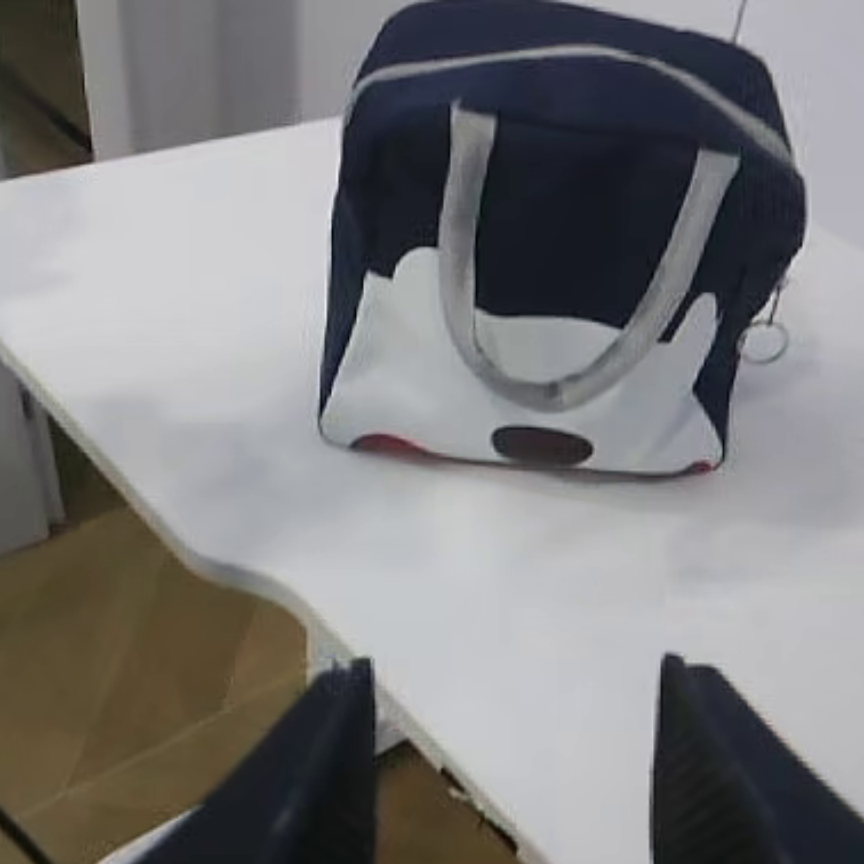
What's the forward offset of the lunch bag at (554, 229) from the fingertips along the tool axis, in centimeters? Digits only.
42.1

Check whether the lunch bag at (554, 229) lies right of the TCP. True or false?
True.

